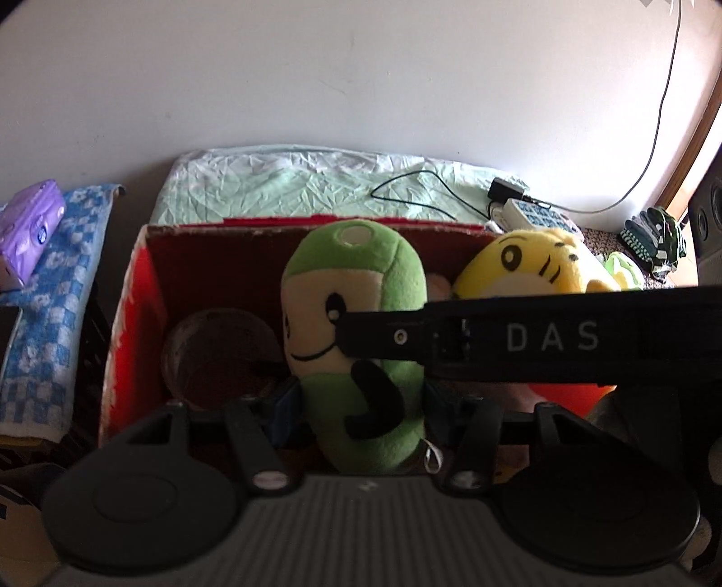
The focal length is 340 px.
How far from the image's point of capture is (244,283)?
0.203 metres

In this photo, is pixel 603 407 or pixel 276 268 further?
pixel 276 268

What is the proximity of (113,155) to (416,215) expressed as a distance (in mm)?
536

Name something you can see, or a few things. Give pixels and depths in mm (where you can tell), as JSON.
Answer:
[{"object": "towel", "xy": [50, 289]}, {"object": "purple packet", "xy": [27, 226]}, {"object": "green plush", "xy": [325, 402], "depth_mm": 128}, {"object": "black cable", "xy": [441, 180]}, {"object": "sheet", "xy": [307, 185], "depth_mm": 468}, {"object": "box", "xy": [131, 316], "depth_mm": 127}]

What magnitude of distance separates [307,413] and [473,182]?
0.605 meters

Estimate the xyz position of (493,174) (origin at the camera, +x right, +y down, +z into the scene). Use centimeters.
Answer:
(27.0, -28.0, 67.3)

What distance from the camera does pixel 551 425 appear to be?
0.079 metres

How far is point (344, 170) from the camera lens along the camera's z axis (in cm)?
52.9

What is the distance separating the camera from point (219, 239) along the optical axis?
17.4cm

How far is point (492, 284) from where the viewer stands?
8.15 inches

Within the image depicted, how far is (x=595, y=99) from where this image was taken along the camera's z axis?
0.608 m

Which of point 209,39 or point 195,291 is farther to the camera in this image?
point 209,39

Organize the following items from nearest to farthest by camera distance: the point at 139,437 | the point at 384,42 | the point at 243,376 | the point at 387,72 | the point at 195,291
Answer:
the point at 139,437 → the point at 195,291 → the point at 243,376 → the point at 384,42 → the point at 387,72

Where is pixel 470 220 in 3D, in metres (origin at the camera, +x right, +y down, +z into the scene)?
(0.160, -0.129, 0.514)

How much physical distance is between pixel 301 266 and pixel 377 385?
5.6 cm

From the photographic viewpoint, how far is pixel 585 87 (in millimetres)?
579

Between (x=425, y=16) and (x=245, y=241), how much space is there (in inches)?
20.94

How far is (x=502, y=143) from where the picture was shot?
0.664 m
